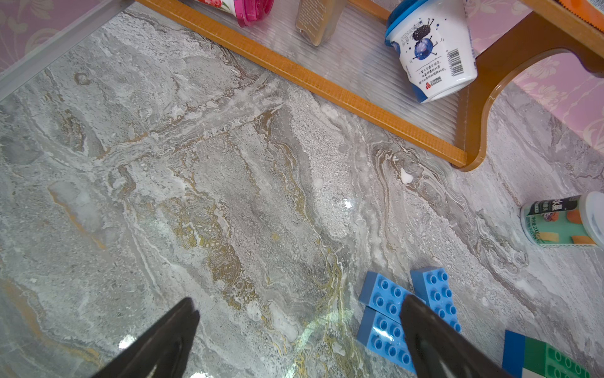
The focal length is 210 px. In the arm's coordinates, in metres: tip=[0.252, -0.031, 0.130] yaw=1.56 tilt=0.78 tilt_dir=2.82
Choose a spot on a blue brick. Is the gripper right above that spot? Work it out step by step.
Blue brick: pixel (380, 335)
Spot straight below the gripper: (263, 275)
Gap right in the picture ≈ 0.112 m
Gap up in the picture ≈ -0.053 m
Picture right, in the arm's axes = (cos(yaw), sin(yaw)) = (cos(1.56), sin(1.56)) = (0.011, 1.000)
Picture up, in the arm's axes = (-sin(yaw), cos(yaw)) = (-1.000, 0.011)
Move = gap right × picture right + gap up × picture up = 0.112 × (0.011, 1.000) + (-0.053) × (-1.000, 0.011) = (0.054, 0.111) m
New position = tip + move = (0.252, -0.031) + (0.054, 0.111) = (0.306, 0.080) m
Distance to move = √(0.054² + 0.111²) = 0.123 m
Lined up (within 0.02 m)? 0.123 ≥ 0.02, so no
